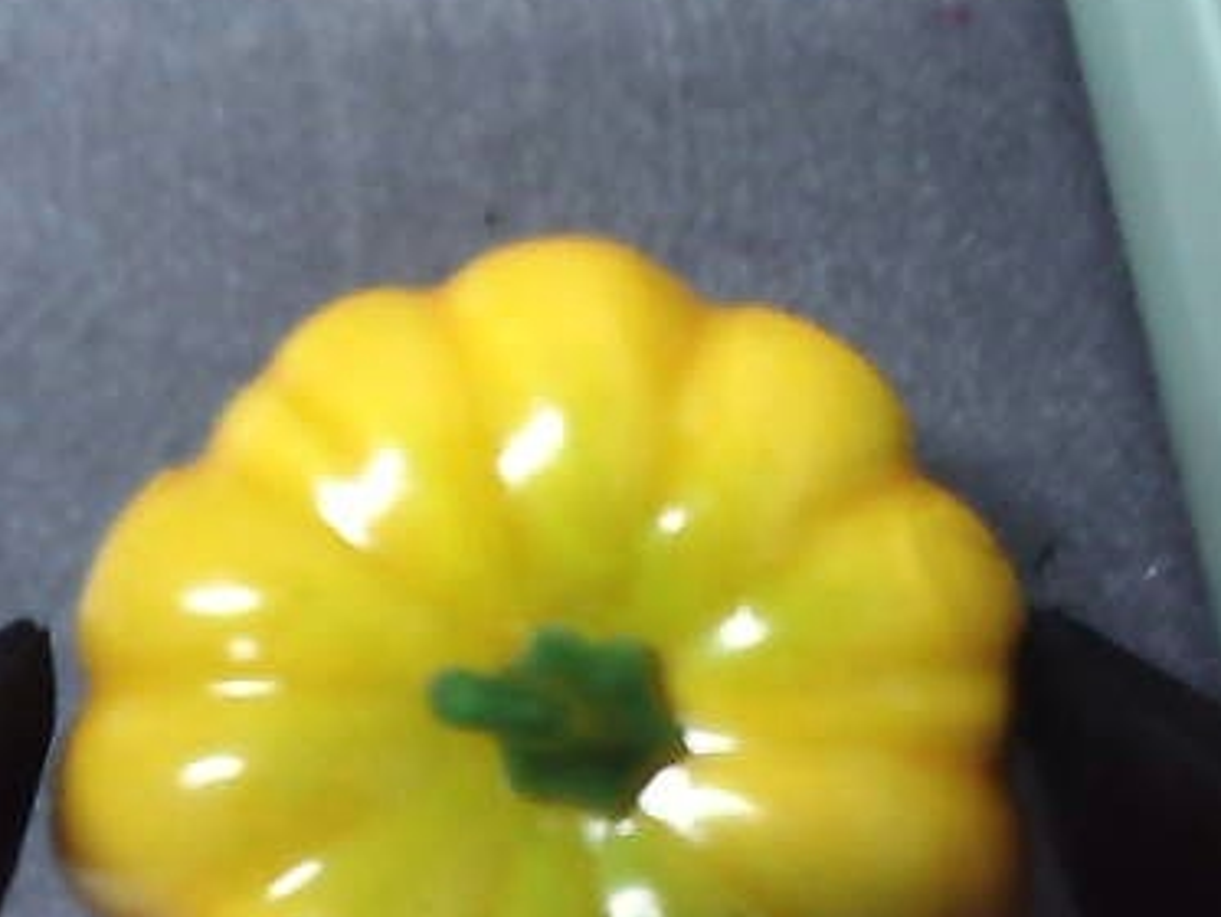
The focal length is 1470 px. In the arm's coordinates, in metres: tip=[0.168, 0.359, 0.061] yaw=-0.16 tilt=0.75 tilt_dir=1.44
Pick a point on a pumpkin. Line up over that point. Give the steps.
Pumpkin: pixel (545, 679)
Spot straight below the gripper: (548, 667)
Error right in the picture ≈ 0.000 m
Error up in the picture ≈ -0.004 m
Picture right, in the arm's axes = (cos(yaw), sin(yaw)) = (cos(-0.16), sin(-0.16)) = (0.987, -0.159)
Picture up, in the arm's axes = (-sin(yaw), cos(yaw)) = (0.159, 0.987)
Move = error right * picture right + error up * picture up = 0.000 * (0.987, -0.159) + (-0.004) * (0.159, 0.987) = (-0.001, -0.004) m
Goal = tip + move = (0.168, 0.359) + (-0.001, -0.004) = (0.167, 0.355) m
Length of the move = sqrt((-0.001)^2 + (-0.004)^2) = 0.004 m
Lined up to begin with (within 0.02 m)? 0.004 < 0.02, so yes
